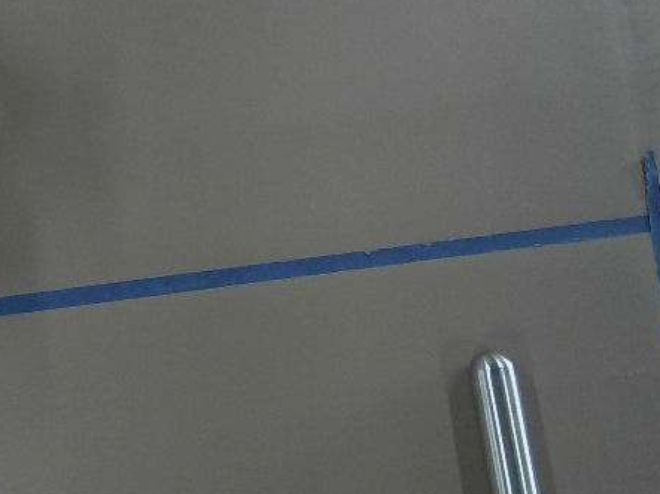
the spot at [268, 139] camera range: 38.4 centimetres
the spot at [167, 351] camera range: 36.9 centimetres
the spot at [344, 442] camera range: 37.4 centimetres
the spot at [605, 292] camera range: 39.7 centimetres
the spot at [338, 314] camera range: 38.0 centimetres
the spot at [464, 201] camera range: 39.3 centimetres
